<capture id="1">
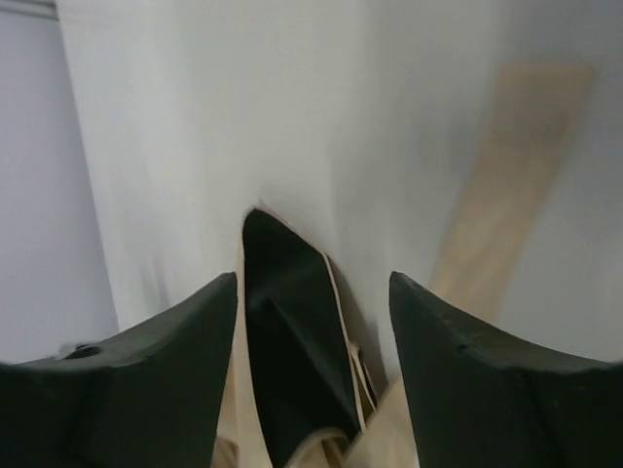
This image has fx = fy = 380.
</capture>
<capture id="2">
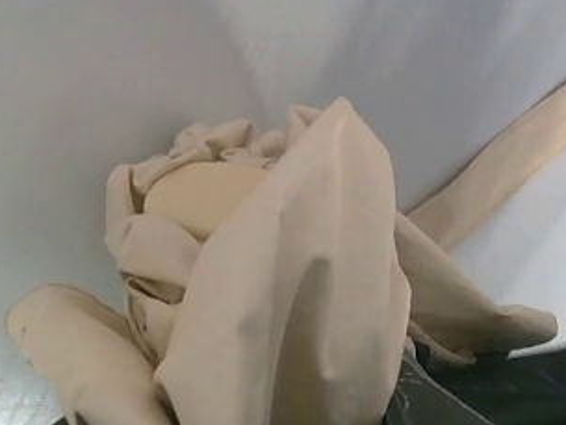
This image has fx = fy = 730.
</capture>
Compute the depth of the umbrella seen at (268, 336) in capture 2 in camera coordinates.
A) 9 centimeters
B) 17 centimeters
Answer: A)
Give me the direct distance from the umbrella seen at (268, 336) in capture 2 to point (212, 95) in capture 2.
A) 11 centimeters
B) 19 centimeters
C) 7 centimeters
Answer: C)
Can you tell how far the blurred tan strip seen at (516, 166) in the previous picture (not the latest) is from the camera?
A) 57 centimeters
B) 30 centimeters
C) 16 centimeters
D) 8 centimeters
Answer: C)
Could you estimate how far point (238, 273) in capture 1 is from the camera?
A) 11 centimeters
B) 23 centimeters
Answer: B)
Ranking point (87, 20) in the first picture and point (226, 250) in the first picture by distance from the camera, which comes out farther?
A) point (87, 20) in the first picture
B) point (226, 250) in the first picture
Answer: A)
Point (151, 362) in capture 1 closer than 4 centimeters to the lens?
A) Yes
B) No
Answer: B)
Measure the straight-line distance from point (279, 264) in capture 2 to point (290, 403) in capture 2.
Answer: 2 centimeters
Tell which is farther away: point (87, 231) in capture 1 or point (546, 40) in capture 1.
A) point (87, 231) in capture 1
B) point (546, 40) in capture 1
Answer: A)
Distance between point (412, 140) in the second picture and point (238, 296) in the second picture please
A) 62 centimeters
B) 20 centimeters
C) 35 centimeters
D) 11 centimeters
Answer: D)
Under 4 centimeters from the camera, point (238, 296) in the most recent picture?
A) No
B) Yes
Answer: A)
